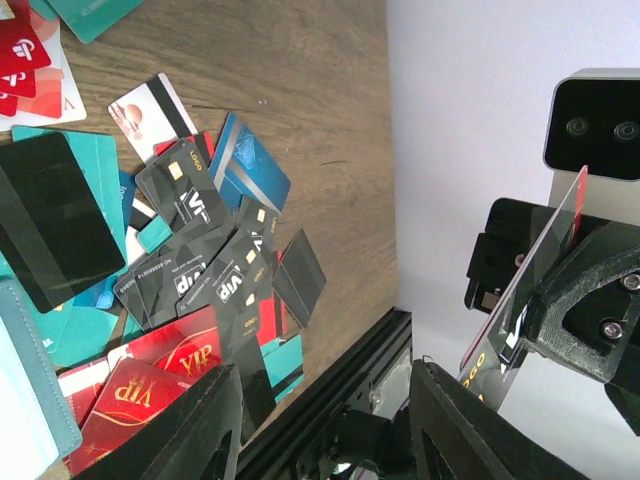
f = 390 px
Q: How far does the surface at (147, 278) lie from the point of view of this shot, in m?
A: around 0.260 m
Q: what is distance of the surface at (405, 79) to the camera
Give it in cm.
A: around 67.8 cm
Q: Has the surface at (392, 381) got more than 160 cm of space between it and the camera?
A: nope
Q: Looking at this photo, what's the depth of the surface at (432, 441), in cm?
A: around 8.2 cm
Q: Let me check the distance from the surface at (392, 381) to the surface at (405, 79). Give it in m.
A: around 0.523 m
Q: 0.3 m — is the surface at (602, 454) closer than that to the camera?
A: nope
